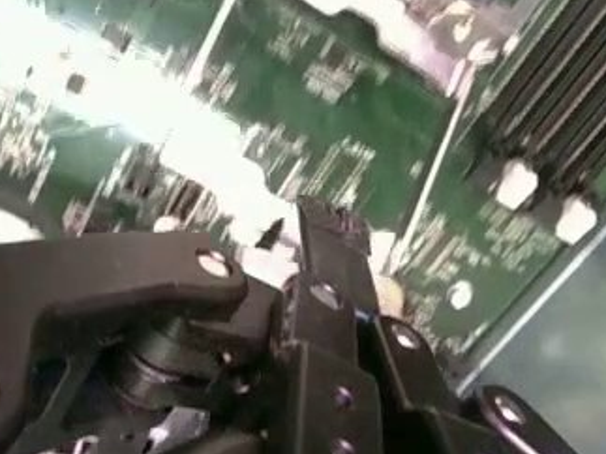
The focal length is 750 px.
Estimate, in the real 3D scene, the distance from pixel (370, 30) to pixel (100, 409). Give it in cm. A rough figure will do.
13 centimeters

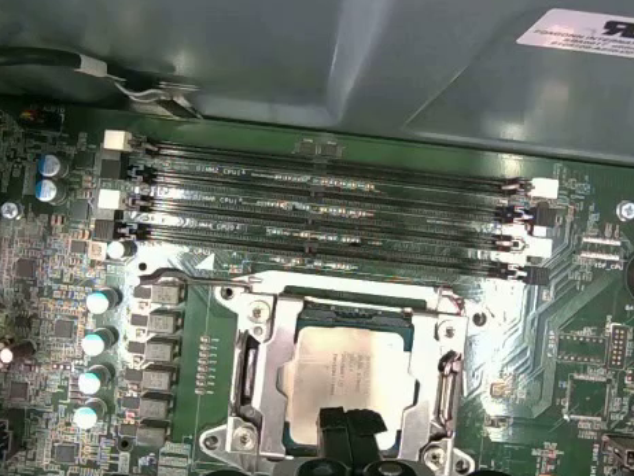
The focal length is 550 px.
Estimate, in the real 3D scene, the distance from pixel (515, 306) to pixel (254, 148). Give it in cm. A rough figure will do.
11 centimeters

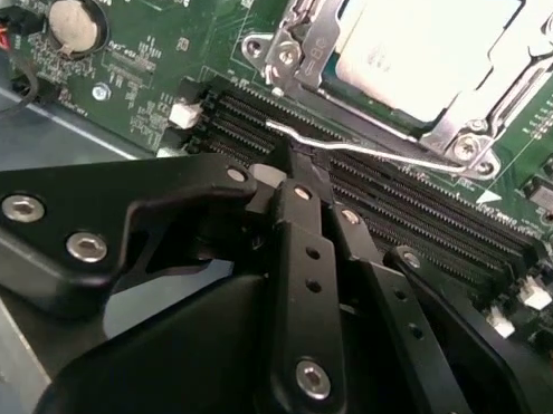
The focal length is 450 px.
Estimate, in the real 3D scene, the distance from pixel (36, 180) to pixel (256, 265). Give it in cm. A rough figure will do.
5 centimeters

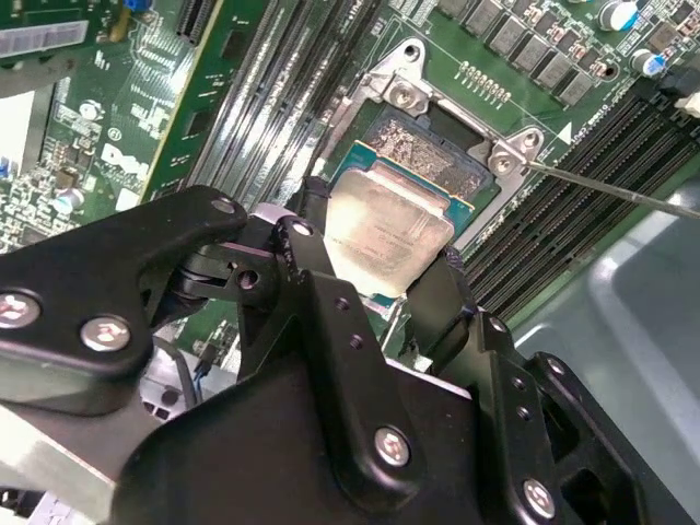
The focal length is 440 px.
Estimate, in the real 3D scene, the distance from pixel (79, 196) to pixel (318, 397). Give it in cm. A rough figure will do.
17 centimeters

